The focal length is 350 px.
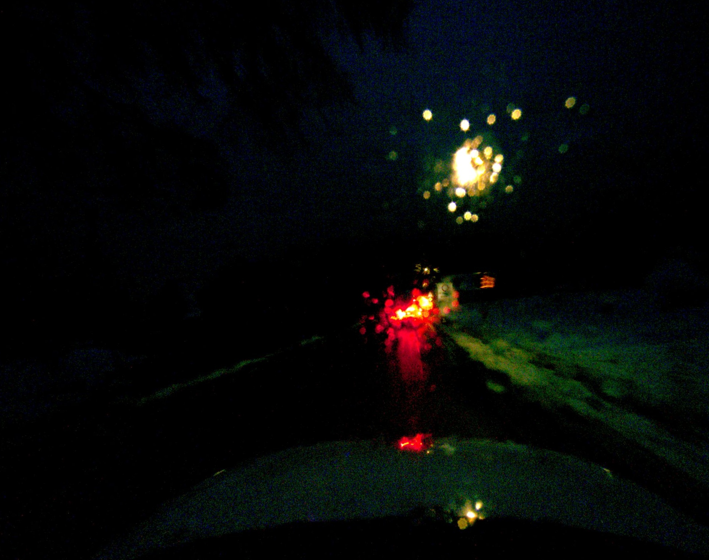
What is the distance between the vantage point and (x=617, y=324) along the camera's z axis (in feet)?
51.8

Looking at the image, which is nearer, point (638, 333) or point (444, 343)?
point (638, 333)

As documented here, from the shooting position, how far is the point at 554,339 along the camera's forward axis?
14.1 metres

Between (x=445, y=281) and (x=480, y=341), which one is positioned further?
(x=445, y=281)

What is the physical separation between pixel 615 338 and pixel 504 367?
26.0 ft

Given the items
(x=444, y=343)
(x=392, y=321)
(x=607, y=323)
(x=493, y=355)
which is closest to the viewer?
(x=493, y=355)

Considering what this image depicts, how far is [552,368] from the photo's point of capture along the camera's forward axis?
7101mm

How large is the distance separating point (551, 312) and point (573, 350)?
20.9 m

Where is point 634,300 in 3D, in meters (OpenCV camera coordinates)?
(24.95, 1.69, 27.87)

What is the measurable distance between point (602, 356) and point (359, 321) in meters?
36.7

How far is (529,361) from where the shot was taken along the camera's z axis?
8.07 m

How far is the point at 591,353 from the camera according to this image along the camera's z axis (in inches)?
406

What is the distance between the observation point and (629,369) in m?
7.56

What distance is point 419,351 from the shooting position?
39.0 ft

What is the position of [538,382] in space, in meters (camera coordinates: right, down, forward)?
(3.61, 1.96, 6.30)

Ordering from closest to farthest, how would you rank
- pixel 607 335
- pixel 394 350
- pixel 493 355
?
pixel 493 355
pixel 394 350
pixel 607 335

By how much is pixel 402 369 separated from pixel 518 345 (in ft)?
21.5

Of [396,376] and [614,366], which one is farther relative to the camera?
[614,366]

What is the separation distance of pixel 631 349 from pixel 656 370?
2905 millimetres

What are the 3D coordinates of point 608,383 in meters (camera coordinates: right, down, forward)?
(5.16, 2.05, 6.32)

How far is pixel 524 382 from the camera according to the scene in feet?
20.5

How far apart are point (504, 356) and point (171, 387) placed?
8.96m

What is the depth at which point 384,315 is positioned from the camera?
84.5 feet
